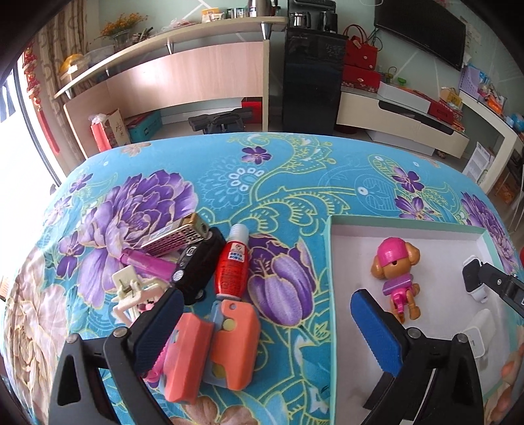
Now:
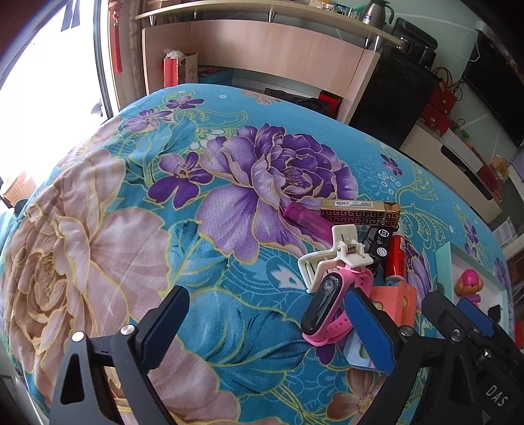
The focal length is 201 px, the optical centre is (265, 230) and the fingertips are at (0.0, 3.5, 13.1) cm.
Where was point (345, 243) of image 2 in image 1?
[123, 286]
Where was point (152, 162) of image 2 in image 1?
[55, 249]
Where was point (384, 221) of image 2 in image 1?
[188, 238]
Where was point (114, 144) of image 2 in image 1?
[39, 240]
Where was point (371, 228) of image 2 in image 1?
[185, 249]
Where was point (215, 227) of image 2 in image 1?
[85, 286]
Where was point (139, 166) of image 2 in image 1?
[50, 254]
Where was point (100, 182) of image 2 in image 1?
[35, 272]
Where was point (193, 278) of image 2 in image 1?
[76, 324]
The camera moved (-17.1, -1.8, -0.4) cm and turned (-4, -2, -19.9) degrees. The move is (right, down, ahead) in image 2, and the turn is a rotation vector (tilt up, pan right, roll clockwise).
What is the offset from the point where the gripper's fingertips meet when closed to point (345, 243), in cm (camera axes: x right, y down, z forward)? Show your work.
Match in image 1: (123, 286)
Lens distortion: too large to triangulate
Depth by eye ~ 13.5 cm
Right of the camera ~ 5.7 cm
Down from the camera ~ 0.9 cm
Offset = (right, down, depth) - fingertips = (5.7, 0.9, 13.5) - (0.0, 3.5, 13.1) = (5.7, -2.6, 0.4) cm
Would closing now pinch that exact spot? no
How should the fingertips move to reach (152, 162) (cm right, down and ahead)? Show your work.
Match in image 1: (55, 249)
Lens distortion: too large to triangulate
Depth by eye ~ 18.4 cm
Right of the camera ~ -12.3 cm
Down from the camera ~ -7.3 cm
Offset = (right, down, depth) - fingertips = (-12.3, -7.3, 18.4) - (0.0, 3.5, 13.1) = (-12.3, -10.8, 5.3) cm
Would closing now pinch that exact spot? no
